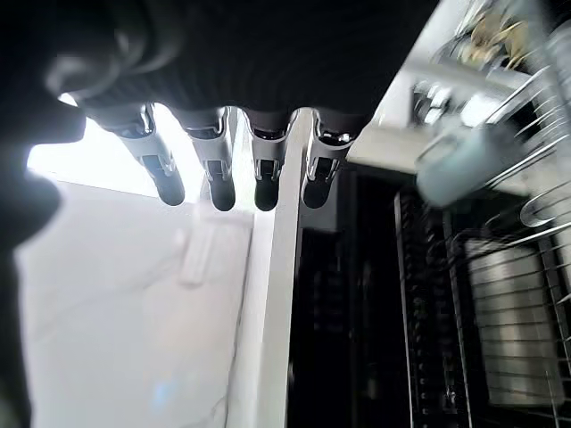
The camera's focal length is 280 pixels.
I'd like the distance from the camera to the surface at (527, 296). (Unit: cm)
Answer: 48.6
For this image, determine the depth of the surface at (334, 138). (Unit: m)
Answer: 0.101
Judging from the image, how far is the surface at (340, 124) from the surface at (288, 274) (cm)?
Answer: 29.6
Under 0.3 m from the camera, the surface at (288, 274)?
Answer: No
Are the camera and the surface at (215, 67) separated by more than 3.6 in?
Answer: No
